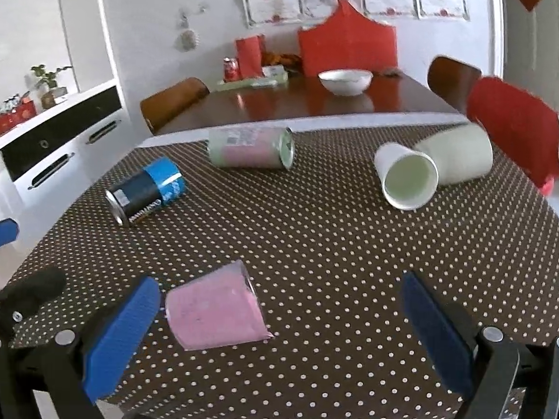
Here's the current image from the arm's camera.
Q: So in this shot, is the blue can located at 146,191 right or left of the white cup located at 411,179?
A: left
Q: To be placed on the blue can located at 146,191, does the pink cup located at 218,312 have to go down or up in the frame?
A: up
Q: vertically in the picture, does the green-and-pink can located at 252,148 go down or up to reach the pink cup located at 218,312?
A: down
Q: Is the pink cup located at 218,312 positioned nearer to the camera than the green-and-pink can located at 252,148, or farther away from it? Answer with closer or farther.
A: closer
Q: To place the green-and-pink can located at 252,148 at the white cup located at 411,179, which direction across the image would it travel, left or right?
A: right
Q: In the wrist camera image, does the white cup located at 411,179 need to be moved right or left to be at the pink cup located at 218,312?
A: left
Q: Robot gripper fingers open to 2 inches: is the green-and-pink can located at 252,148 too wide to fit between them? (yes/no)
A: yes
